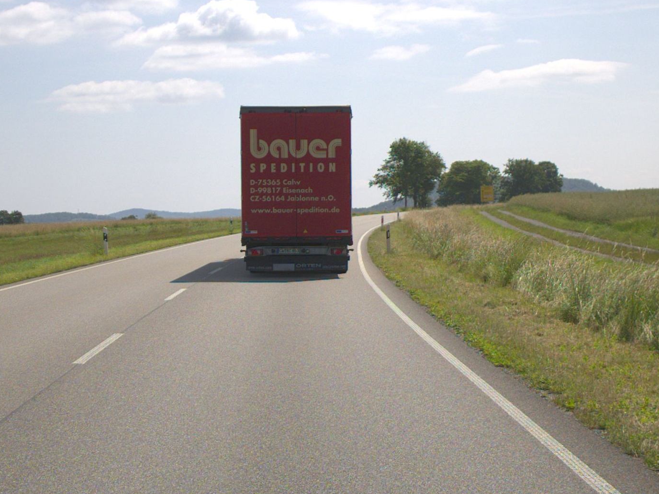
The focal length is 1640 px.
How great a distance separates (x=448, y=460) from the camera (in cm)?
1021

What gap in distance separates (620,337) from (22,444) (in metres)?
10.6

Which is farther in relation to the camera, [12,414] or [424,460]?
[12,414]

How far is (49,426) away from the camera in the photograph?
37.6ft

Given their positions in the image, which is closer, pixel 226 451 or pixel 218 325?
pixel 226 451

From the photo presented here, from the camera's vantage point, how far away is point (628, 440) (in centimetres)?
1098

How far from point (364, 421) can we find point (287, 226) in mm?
24885

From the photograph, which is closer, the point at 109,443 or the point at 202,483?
the point at 202,483

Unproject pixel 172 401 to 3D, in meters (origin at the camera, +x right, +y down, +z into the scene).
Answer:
(-1.26, 1.23, 13.10)

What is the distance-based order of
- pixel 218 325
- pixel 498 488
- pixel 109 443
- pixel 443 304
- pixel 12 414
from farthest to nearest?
pixel 443 304, pixel 218 325, pixel 12 414, pixel 109 443, pixel 498 488

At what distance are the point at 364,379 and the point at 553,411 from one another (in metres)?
2.64

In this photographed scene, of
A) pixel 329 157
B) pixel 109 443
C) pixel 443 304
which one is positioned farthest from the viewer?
pixel 329 157

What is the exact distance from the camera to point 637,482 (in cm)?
943

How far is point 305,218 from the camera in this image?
36.9 meters

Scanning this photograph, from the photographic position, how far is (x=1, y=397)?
13.4m

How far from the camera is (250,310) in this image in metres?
25.0

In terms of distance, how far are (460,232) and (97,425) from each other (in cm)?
3951

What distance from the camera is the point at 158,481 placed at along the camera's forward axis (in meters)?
9.28

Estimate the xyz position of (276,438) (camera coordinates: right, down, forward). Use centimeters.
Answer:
(-36, 129, 1111)

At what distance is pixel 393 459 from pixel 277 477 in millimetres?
1043

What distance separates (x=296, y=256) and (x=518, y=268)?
606 cm

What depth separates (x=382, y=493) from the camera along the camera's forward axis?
29.4 ft

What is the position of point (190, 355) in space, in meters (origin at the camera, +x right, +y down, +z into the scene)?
(-1.47, 1.14, 17.31)
